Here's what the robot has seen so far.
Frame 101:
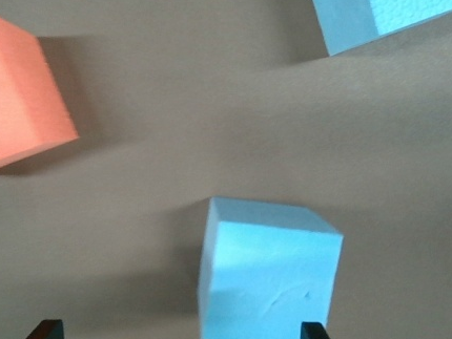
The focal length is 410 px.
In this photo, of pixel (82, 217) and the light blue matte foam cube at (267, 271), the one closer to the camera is the light blue matte foam cube at (267, 271).
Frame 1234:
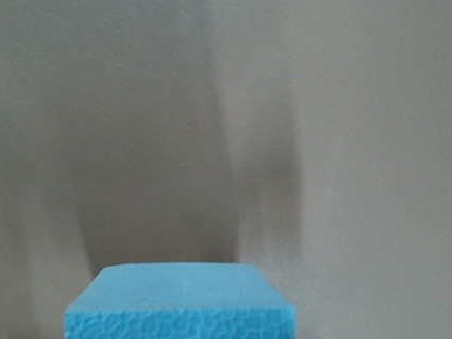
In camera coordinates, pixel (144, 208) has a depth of 17.7 centimeters.
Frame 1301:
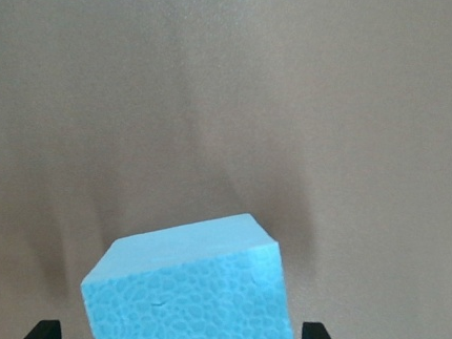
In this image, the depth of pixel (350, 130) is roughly 18.1 centimeters.
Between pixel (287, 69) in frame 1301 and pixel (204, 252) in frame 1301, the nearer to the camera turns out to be pixel (204, 252) in frame 1301.
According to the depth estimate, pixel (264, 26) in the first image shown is 23.3 centimeters from the camera.
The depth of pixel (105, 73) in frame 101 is 22.6 centimeters.
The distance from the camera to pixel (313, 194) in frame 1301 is 18.0 centimeters.
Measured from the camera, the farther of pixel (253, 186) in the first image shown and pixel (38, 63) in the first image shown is pixel (253, 186) in the first image shown.
